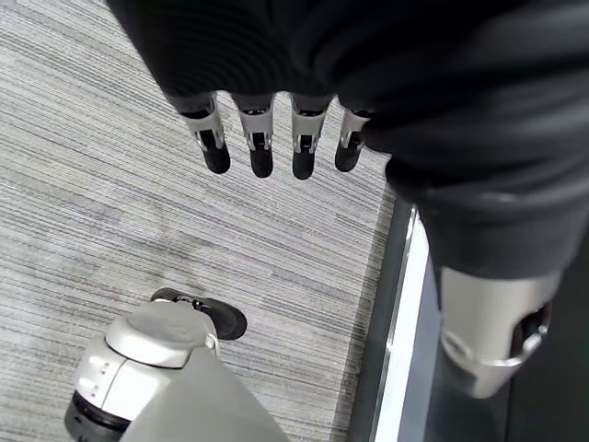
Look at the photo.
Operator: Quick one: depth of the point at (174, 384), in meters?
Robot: Roughly 0.196 m from the viewpoint.
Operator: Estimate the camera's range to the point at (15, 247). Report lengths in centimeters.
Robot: Around 49.6 cm.
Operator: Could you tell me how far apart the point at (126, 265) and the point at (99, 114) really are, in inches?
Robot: Around 11.9 in.
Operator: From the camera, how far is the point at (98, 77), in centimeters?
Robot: I'd say 57.3 cm.
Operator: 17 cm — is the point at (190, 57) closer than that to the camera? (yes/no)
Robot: Yes.
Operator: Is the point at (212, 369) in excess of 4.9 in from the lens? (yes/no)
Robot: Yes.
